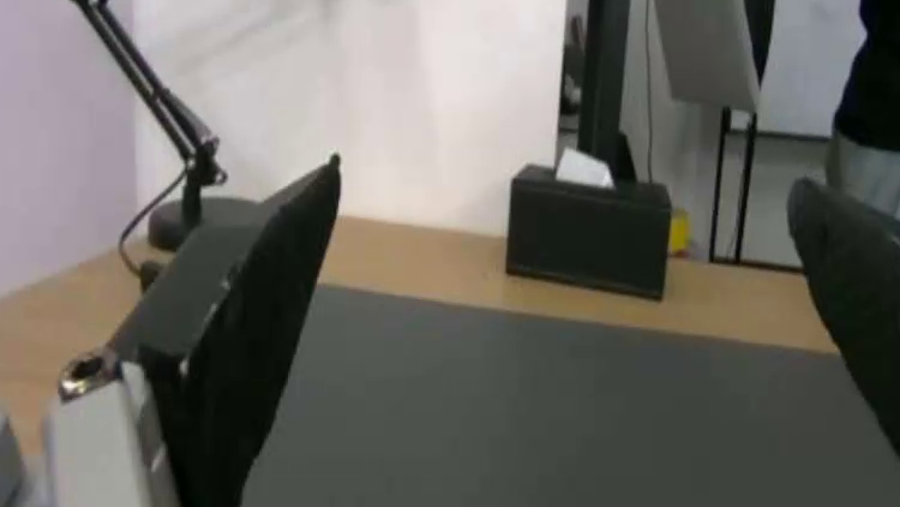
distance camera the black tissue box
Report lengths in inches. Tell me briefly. Looking through the camera, the black tissue box is about 27.4 inches away.
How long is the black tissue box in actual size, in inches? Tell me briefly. The estimated length of the black tissue box is 7.4 inches.
